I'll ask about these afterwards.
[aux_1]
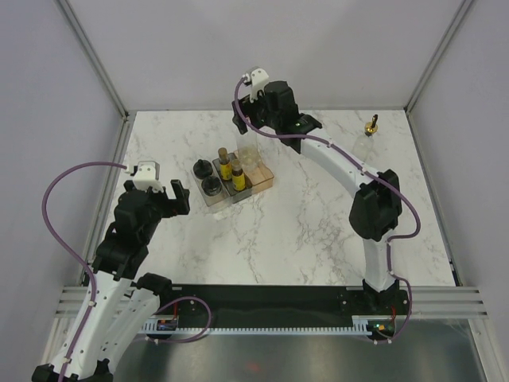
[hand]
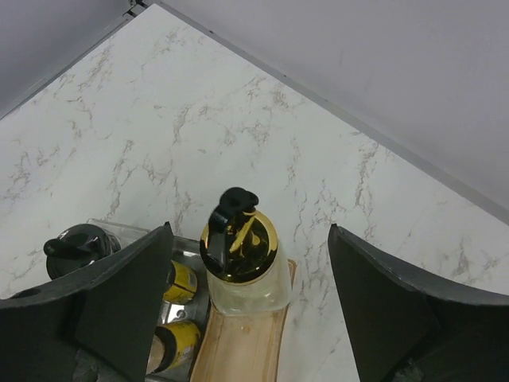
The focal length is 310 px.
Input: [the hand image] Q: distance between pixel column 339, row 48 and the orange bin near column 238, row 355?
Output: 40cm
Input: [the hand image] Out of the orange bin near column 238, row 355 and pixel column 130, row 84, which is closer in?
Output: The orange bin near column 238, row 355
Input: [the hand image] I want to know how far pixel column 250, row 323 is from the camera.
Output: 37cm
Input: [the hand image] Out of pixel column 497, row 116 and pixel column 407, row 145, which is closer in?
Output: Pixel column 497, row 116
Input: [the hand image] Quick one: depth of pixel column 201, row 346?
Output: 35cm
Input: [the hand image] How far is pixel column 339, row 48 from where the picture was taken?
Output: 40cm
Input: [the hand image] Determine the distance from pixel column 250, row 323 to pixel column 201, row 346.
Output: 6cm
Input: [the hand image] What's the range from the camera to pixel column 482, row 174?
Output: 40cm
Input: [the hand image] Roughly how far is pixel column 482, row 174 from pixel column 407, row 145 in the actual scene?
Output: 10cm
